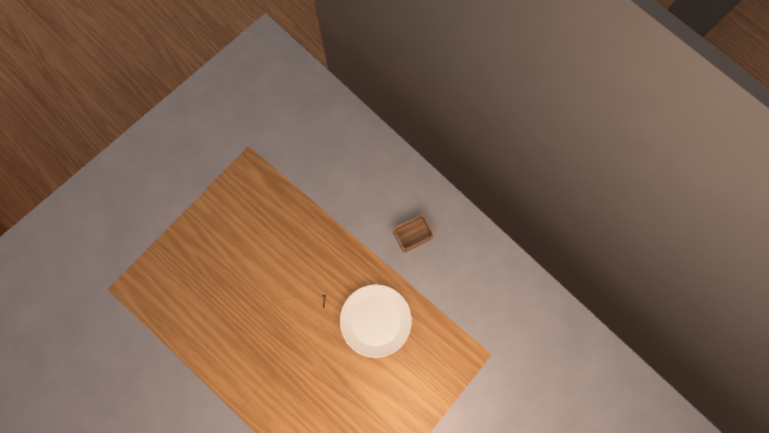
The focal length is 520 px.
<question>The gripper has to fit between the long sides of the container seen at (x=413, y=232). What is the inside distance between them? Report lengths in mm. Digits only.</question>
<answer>46</answer>
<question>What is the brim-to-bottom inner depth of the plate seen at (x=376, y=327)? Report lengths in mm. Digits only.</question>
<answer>13</answer>
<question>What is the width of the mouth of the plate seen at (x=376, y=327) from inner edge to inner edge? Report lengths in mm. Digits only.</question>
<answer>139</answer>
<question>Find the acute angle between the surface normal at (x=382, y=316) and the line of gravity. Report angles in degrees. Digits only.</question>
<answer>0</answer>
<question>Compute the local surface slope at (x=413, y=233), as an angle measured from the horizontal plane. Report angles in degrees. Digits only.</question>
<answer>0</answer>
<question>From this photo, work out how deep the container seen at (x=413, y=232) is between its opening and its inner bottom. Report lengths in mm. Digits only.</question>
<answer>24</answer>
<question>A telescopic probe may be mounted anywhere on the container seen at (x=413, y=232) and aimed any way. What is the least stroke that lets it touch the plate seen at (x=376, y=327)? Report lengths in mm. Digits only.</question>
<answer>80</answer>
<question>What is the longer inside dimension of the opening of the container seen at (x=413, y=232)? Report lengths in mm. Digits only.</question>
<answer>65</answer>
